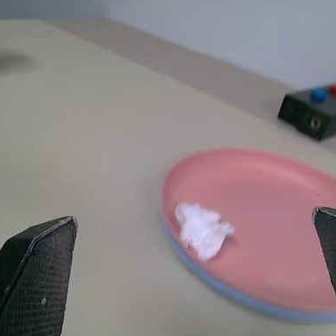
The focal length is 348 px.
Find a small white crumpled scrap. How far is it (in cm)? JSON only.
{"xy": [200, 231], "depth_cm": 28.3}
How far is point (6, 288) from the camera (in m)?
0.062
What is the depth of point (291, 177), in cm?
37.5
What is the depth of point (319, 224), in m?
0.099
